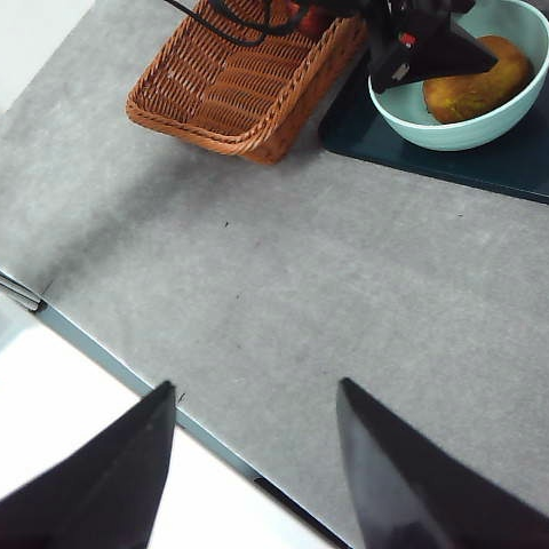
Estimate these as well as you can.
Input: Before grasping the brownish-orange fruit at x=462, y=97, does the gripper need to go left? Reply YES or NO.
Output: NO
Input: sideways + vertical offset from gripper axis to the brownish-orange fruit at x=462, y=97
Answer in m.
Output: 0.145 meters to the right, then 0.055 meters up
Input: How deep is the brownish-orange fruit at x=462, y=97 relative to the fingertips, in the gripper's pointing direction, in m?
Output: roughly 0.276 meters
